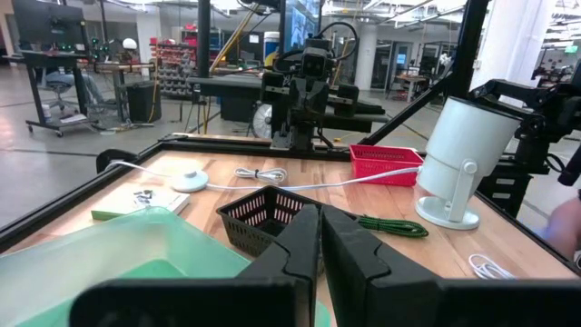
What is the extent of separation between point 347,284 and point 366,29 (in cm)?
387.8

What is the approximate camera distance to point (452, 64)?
0.649 metres

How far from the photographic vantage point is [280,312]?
3.5 cm

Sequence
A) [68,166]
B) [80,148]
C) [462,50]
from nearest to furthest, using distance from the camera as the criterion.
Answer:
[462,50]
[68,166]
[80,148]

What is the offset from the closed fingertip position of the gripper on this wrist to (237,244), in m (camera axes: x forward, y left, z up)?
(0.238, 0.076, -0.073)

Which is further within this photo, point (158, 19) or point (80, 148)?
point (158, 19)

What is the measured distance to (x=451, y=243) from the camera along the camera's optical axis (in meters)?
0.362

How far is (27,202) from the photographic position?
1.758 m

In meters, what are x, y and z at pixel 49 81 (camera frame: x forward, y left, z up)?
(2.943, 2.466, 0.863)

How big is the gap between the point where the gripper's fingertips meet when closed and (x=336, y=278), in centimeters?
3.1

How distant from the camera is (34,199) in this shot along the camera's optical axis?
179.1 cm

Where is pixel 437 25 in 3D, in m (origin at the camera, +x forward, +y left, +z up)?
(3.464, -1.710, 1.671)

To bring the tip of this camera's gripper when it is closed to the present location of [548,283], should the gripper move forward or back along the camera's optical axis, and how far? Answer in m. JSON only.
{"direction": "back", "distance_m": 0.074}

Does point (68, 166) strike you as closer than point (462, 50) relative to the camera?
No

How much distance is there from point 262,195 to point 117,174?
24.7 centimetres

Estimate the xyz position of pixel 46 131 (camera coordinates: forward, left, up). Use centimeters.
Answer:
(281.4, 238.4, 34.1)

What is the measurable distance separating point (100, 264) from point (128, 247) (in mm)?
29

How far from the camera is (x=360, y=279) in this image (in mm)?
61

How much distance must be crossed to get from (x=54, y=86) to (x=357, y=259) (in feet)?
12.842

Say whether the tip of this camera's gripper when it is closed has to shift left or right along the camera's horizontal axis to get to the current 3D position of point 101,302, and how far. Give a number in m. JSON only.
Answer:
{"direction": "left", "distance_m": 0.033}

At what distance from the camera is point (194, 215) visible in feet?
1.245

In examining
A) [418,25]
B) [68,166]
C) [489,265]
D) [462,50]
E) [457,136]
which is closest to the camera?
[489,265]

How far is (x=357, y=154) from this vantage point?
62.0 cm

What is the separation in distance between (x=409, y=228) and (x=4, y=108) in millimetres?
4383

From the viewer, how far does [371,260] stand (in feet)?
0.214

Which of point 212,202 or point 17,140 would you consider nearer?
point 212,202

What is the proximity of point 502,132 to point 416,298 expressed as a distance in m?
0.438
